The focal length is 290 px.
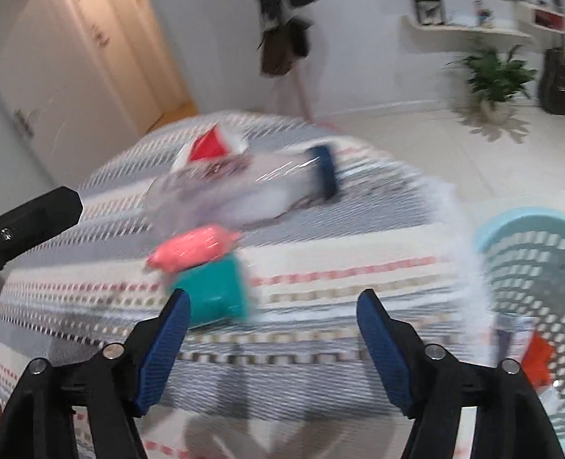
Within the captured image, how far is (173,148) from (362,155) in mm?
256

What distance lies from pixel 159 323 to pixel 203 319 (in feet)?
0.289

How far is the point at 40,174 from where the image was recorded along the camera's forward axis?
1.214 metres

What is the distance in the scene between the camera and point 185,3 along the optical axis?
1194 millimetres

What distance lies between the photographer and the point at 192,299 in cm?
17.1

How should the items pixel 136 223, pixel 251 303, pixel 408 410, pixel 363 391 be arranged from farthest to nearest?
1. pixel 136 223
2. pixel 251 303
3. pixel 363 391
4. pixel 408 410

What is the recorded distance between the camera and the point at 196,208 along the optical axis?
0.208m

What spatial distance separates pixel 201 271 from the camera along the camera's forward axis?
18.2 centimetres

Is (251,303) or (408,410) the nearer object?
(408,410)

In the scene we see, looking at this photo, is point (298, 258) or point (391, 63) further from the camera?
point (391, 63)

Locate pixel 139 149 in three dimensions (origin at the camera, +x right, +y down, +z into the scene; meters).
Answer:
(-0.226, -0.126, 0.398)

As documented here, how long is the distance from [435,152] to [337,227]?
1395 mm

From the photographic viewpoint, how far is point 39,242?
87 millimetres

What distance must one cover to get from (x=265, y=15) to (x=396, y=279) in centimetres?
136.9

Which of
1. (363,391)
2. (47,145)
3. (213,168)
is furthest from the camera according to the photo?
(47,145)

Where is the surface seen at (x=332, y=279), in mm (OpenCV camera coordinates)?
(33, 33, 184)

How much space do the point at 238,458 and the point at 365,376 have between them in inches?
3.41

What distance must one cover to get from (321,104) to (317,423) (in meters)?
1.808

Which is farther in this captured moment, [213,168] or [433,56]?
[433,56]

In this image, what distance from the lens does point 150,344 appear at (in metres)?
0.077

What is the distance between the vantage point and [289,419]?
132mm

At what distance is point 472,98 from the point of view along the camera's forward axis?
1457mm

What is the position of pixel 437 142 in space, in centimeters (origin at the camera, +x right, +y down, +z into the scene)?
(85.5, -47.7, 135.8)
